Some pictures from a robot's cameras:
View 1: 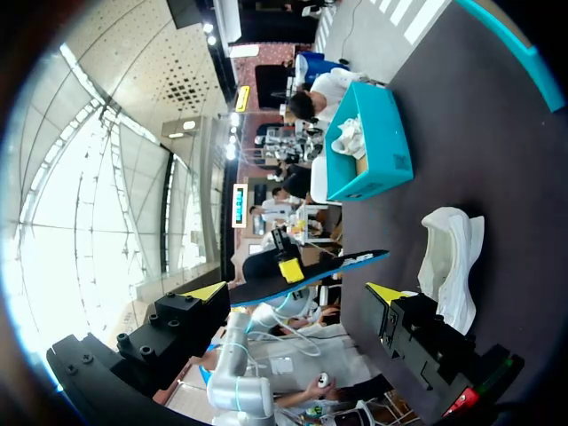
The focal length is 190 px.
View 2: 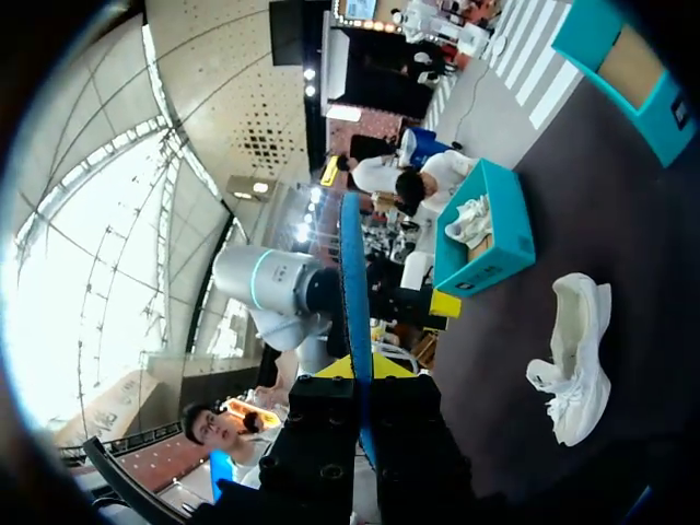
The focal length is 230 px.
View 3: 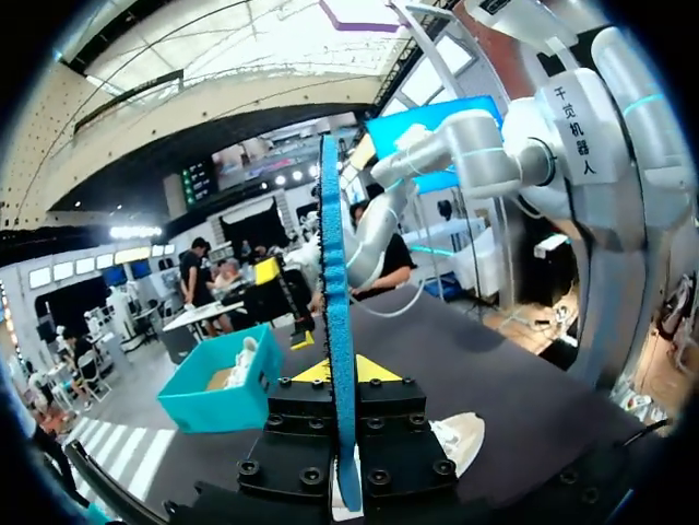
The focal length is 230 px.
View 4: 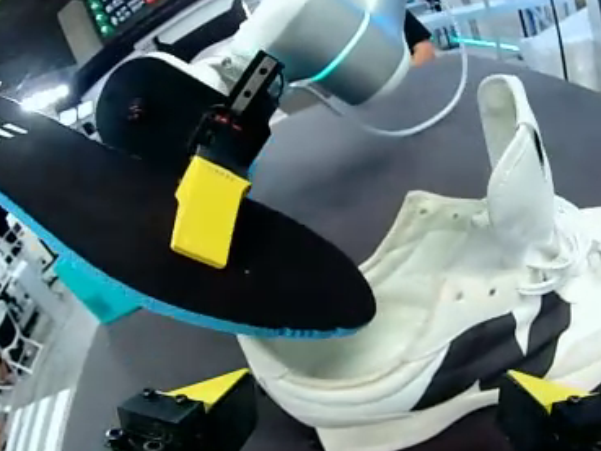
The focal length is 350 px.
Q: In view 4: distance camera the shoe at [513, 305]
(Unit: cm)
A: 13 cm from the camera.
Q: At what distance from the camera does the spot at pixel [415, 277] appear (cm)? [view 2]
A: Its depth is about 173 cm.
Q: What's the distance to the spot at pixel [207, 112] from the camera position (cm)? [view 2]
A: Looks like 383 cm.
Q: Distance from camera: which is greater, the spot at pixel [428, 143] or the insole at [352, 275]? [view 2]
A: The spot at pixel [428, 143], it's more distant.
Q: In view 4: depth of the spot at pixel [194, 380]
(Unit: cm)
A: 32 cm from the camera.
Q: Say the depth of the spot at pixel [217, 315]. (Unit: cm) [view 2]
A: Somewhere near 522 cm.
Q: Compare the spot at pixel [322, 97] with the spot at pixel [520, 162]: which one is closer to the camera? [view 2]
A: The spot at pixel [520, 162] is nearer.
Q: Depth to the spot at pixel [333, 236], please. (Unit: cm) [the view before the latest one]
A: The spot at pixel [333, 236] sits about 7 cm away.
